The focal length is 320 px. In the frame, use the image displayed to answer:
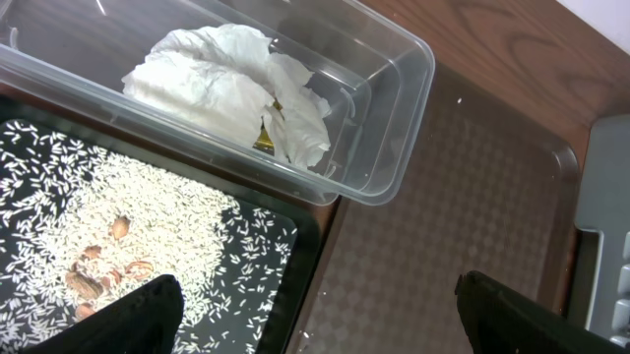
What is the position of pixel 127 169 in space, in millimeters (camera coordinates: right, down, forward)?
(-155, -7, 258)

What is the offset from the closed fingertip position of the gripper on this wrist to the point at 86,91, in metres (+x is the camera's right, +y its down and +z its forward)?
(-0.124, -0.080, 0.075)

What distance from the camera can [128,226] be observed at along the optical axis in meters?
0.255

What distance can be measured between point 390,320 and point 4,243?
13.00 inches

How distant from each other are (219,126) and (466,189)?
0.931ft

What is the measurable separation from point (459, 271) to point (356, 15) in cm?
28.6

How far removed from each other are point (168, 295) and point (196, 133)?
0.146m

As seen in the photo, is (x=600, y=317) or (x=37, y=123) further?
(x=600, y=317)

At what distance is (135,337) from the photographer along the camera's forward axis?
0.244ft

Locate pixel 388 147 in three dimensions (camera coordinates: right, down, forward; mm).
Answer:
(53, -23, 243)

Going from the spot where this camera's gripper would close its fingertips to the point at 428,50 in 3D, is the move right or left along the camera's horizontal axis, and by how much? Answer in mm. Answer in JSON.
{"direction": "right", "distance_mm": 83}

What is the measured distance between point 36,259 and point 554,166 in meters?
0.556

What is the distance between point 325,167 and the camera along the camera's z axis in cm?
30.7

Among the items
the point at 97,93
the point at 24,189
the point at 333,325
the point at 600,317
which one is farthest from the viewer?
the point at 600,317

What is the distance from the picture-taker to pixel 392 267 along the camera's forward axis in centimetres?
32.9

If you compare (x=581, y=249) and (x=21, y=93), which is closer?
(x=21, y=93)

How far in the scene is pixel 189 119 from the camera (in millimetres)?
219

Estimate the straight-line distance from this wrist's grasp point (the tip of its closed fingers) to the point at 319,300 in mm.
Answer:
222

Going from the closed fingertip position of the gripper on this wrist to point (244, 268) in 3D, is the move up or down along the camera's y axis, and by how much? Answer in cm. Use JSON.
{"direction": "down", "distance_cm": 4.7}

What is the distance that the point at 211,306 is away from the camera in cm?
27.1

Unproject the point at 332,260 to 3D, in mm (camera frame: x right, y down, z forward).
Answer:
(14, 80, 309)

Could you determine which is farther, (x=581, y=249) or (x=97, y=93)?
(x=581, y=249)

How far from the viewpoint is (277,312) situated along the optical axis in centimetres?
28.9

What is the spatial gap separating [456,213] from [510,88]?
0.186 m

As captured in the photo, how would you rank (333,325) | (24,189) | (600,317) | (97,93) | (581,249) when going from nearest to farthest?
(97,93)
(24,189)
(333,325)
(600,317)
(581,249)

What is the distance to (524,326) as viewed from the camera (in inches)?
2.55

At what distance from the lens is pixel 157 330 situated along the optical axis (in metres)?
0.084
